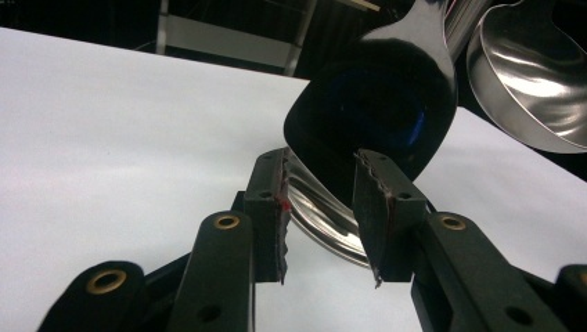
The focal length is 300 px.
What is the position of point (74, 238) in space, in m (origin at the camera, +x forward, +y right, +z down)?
(0.134, -0.098, 0.033)

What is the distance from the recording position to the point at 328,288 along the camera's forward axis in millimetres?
157

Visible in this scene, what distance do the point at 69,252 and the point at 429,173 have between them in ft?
1.025

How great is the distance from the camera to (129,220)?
151 mm

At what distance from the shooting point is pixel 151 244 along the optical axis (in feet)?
0.475

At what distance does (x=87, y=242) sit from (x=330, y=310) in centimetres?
11.8

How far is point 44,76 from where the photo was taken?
23.4 cm

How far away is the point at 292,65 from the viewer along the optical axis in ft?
5.761

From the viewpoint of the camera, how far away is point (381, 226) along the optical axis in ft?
0.262

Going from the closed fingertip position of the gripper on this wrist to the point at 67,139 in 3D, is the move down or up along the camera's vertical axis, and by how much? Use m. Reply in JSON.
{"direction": "up", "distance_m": 0.023}

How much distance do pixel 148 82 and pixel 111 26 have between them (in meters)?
1.333

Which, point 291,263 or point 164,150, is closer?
point 291,263

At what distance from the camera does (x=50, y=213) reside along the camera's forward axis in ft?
0.459

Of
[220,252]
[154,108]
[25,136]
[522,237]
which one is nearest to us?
[220,252]

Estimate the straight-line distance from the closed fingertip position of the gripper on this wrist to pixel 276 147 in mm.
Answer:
154

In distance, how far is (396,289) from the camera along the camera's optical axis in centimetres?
17.2

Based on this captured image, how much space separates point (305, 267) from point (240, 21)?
5.828ft

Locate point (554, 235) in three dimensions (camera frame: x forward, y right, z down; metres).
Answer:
(0.300, 0.264, 0.071)

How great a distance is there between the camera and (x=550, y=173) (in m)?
0.488

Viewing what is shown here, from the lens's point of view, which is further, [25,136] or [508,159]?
[508,159]

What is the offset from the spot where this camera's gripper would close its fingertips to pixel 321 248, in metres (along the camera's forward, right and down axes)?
(0.067, 0.007, 0.043)

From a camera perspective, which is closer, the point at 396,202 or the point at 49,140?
the point at 396,202

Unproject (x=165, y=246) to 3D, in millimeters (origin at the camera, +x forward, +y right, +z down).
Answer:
(146, -62, 40)

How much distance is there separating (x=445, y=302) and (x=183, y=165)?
0.175 metres

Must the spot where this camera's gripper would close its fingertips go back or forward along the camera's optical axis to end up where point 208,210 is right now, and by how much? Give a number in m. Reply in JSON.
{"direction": "forward", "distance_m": 0.062}

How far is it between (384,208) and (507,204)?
12.95 inches

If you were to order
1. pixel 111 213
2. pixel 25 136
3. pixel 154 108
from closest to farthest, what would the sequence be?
pixel 111 213
pixel 25 136
pixel 154 108
